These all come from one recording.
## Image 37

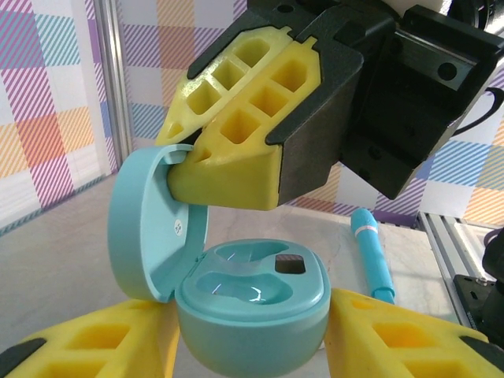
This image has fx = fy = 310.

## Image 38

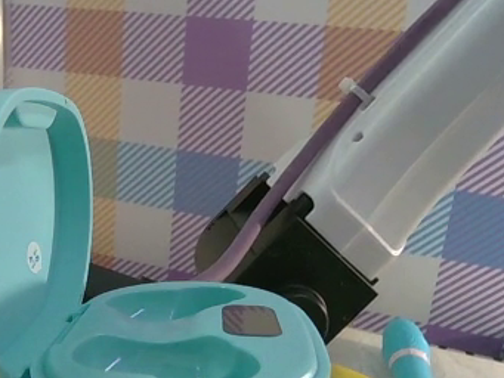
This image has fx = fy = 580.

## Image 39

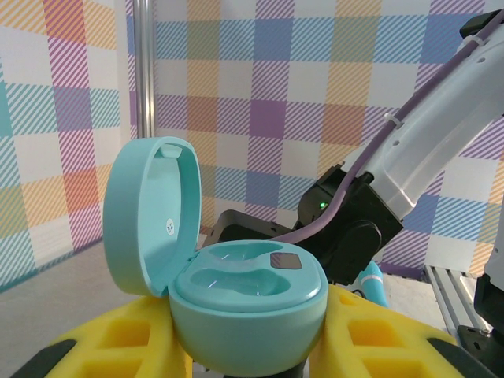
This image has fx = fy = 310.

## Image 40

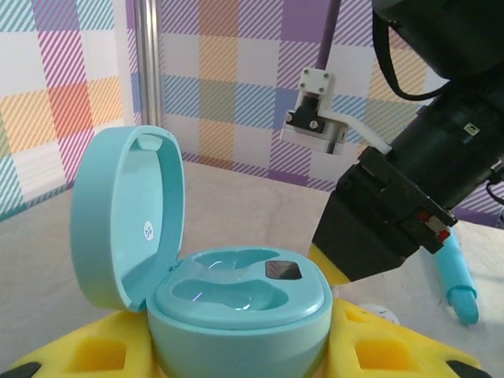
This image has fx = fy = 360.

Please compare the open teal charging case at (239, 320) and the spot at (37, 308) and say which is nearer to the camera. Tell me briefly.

The open teal charging case at (239, 320), I think.

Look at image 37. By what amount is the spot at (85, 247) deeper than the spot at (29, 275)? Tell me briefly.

That's about 6.6 centimetres.

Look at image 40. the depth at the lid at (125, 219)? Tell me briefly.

Depth: 8.3 centimetres.

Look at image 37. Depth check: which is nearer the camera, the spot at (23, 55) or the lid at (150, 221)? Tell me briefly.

Looks like the lid at (150, 221).

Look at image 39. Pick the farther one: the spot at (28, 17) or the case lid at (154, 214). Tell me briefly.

I'd go with the spot at (28, 17).

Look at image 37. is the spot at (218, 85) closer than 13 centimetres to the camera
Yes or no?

yes

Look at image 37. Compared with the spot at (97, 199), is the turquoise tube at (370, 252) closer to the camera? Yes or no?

yes

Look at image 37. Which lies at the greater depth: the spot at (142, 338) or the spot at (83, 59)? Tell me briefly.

The more distant is the spot at (83, 59).

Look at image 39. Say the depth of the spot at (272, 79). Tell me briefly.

Depth: 72.0 centimetres.

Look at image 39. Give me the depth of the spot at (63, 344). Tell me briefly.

Close to 6.3 centimetres.

